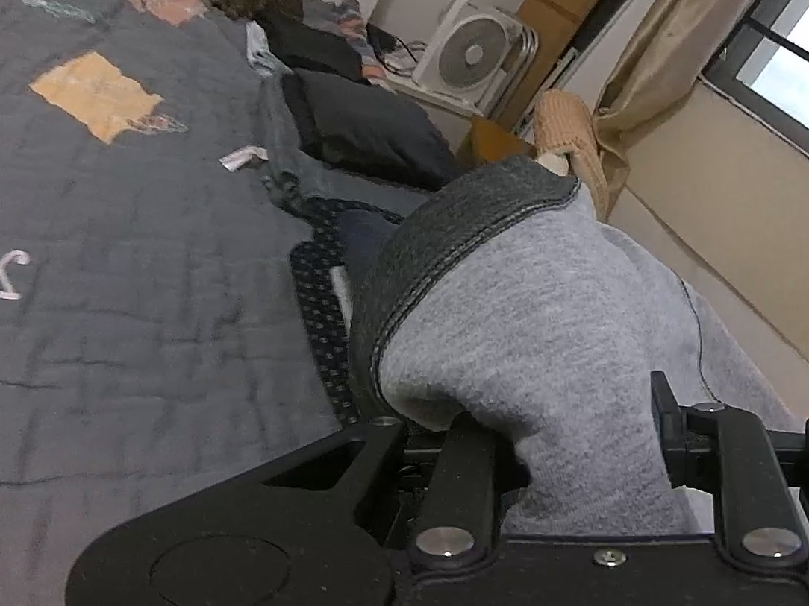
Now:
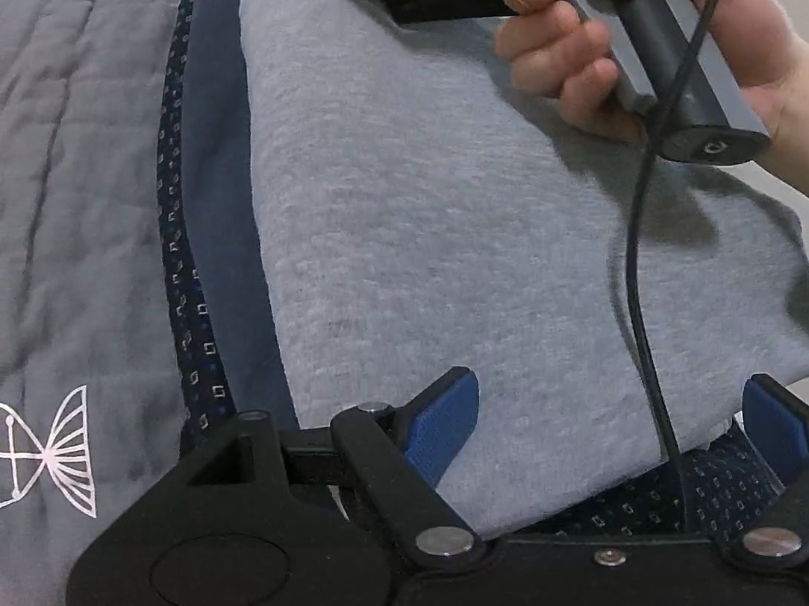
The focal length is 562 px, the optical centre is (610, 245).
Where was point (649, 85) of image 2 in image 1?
hidden
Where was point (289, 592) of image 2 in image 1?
on the gripper
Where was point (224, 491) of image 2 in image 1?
on the gripper
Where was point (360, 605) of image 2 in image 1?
on the gripper
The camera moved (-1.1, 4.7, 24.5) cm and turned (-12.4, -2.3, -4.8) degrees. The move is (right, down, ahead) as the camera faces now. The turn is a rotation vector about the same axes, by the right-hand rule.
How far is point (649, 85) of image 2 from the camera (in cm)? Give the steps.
Same point in image 1: hidden, so can't triangulate
Estimated depth ≈ 16.8 cm
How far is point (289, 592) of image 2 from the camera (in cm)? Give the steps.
Same point in image 1: it moves with the camera, so can't triangulate
Estimated depth ≈ 4.5 cm
